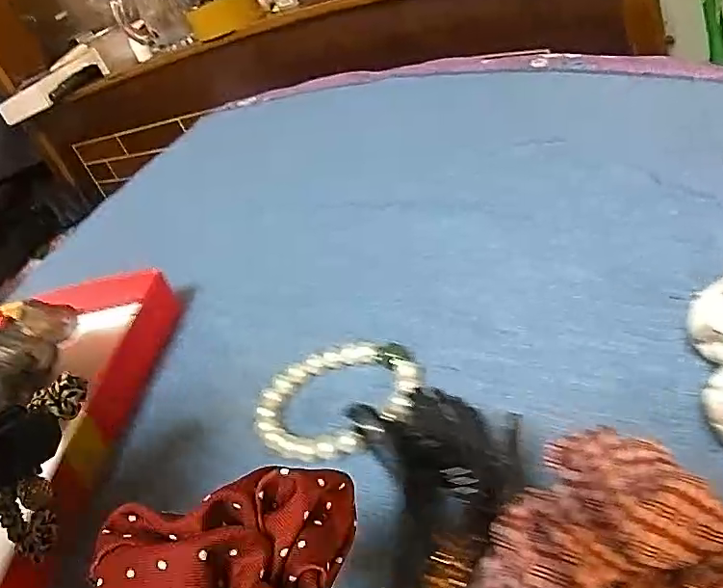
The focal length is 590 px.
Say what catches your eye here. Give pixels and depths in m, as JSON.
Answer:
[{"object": "plaid scrunchie", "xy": [629, 557], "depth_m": 0.117}, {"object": "blue table", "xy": [503, 200], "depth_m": 0.352}, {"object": "dark red polka-dot scrunchie", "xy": [253, 547], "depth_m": 0.098}]

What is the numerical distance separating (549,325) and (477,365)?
1.57 inches

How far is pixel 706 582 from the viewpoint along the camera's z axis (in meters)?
0.11

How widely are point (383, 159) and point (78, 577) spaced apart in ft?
1.14

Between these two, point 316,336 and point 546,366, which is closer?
point 546,366

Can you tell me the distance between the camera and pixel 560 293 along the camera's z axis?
0.27 meters

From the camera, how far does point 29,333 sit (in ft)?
0.89

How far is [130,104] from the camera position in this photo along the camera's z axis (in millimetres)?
984

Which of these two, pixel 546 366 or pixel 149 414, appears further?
pixel 149 414

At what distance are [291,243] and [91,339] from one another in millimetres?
140

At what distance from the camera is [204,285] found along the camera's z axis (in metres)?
0.37

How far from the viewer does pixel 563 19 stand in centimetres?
65.2

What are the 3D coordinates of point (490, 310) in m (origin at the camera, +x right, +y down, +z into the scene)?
(0.060, 0.006, 0.275)

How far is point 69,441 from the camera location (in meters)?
0.24

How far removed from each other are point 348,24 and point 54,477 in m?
0.70

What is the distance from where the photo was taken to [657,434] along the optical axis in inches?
7.76

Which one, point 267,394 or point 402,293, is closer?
point 267,394

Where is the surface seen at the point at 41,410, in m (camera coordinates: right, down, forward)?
(-0.114, 0.038, 0.188)
